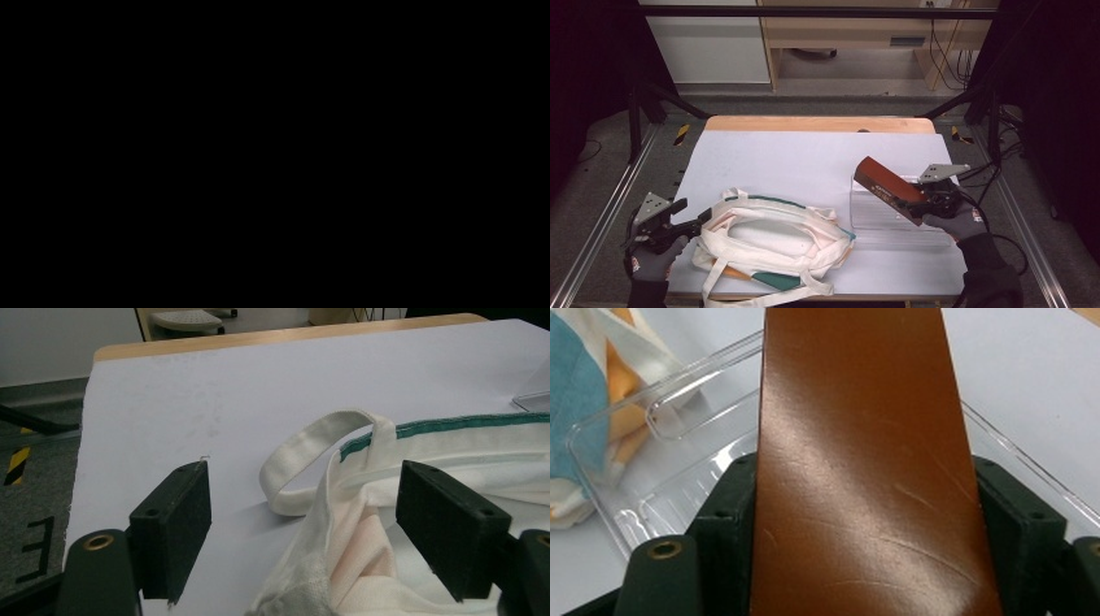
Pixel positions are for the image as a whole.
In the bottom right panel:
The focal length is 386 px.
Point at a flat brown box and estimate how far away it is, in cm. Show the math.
Pixel: (860, 457)
Endpoints: (757, 456), (969, 456)
Size in the image = 969 - 757 = 212 px
Real size ≈ 4.8 cm
Distance = focal length · real size / size in the image = 386 · 4.8 / 212 = 8.7 cm
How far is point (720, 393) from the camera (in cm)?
27.2
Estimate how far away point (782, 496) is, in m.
0.081
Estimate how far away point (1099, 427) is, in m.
0.269
